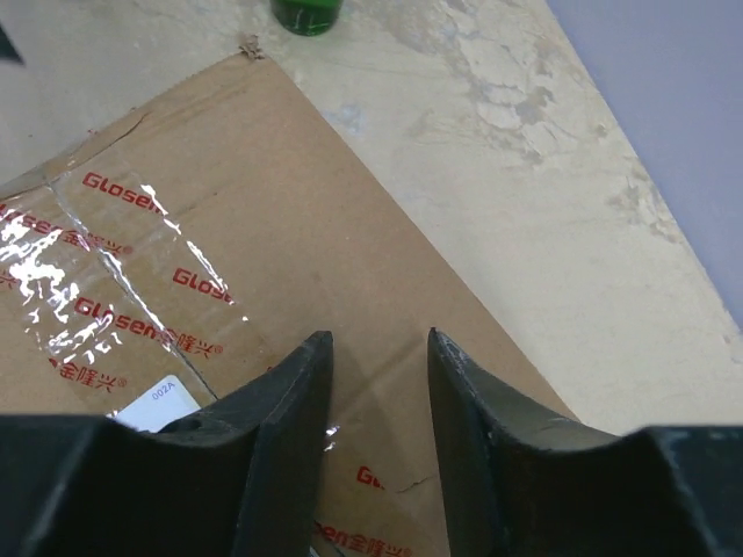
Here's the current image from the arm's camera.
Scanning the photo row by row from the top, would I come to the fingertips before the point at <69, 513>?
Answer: yes
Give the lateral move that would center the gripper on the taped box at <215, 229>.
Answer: left by 0.054 m
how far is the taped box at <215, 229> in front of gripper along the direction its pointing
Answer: 0.030 m
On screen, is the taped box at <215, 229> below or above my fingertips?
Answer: above
